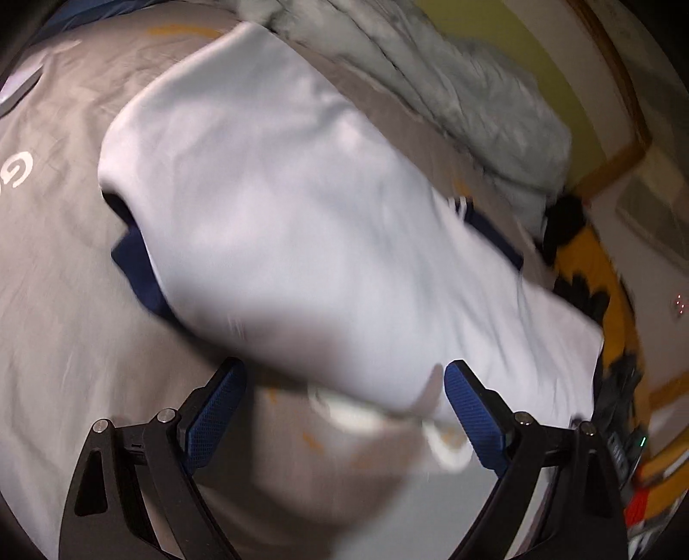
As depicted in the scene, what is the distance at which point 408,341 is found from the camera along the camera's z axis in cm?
11.3

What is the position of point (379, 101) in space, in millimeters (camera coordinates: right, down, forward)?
(70, -356, 410)

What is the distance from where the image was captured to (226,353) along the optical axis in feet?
0.324

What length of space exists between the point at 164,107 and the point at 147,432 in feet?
0.381

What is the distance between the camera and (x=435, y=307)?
13.4 cm

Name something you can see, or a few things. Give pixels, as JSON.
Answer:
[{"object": "grey bedsheet", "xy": [56, 267]}]

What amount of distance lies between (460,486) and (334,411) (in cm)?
11.1

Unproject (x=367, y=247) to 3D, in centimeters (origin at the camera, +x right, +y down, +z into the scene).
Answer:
(1.1, -1.7, 11.5)

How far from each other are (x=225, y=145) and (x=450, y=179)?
1.331 ft

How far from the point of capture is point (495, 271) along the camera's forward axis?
8.60 inches

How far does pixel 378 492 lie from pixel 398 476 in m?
0.016

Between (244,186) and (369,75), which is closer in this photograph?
(244,186)

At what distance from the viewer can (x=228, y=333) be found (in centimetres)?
8.1

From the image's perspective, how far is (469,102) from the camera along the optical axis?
468 millimetres

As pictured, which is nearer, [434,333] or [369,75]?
[434,333]

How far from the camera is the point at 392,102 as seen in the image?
441 millimetres

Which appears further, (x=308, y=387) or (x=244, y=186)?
(x=308, y=387)

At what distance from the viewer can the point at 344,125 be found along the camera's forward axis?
0.134 meters
